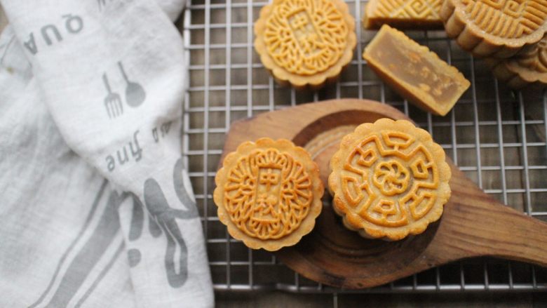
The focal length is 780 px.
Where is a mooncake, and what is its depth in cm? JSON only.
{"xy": [388, 180], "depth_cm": 40.3}
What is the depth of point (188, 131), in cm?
47.6
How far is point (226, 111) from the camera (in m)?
0.477
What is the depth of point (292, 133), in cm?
44.7
